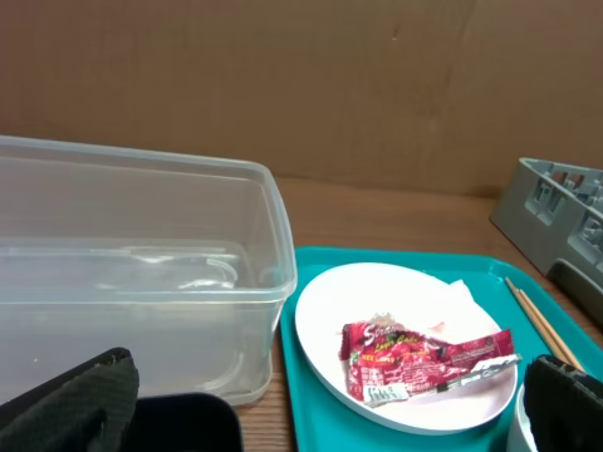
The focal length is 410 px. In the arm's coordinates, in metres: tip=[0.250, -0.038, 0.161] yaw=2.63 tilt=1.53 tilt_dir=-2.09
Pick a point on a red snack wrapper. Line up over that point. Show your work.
Red snack wrapper: at (405, 364)
Where the gripper would land: below the picture
Offset right in the picture ≈ 0.091 m
Offset up in the picture ≈ 0.155 m
Picture right, in the arm's axes = (cos(yaw), sin(yaw)) = (cos(2.63), sin(2.63)) = (-0.872, 0.490)
Picture up, in the arm's axes = (-sin(yaw), cos(yaw)) = (-0.490, -0.872)
Move = offset right × picture right + offset up × picture up = 0.091 × (-0.872, 0.490) + 0.155 × (-0.490, -0.872) = (-0.155, -0.091) m
Goal = tip + move = (0.250, -0.038) + (-0.155, -0.091) = (0.095, -0.129) m
Length of the move = √((-0.155)² + (-0.091)²) = 0.180 m
Already lined up (within 0.02 m)? 0.180 ≥ 0.02, so no
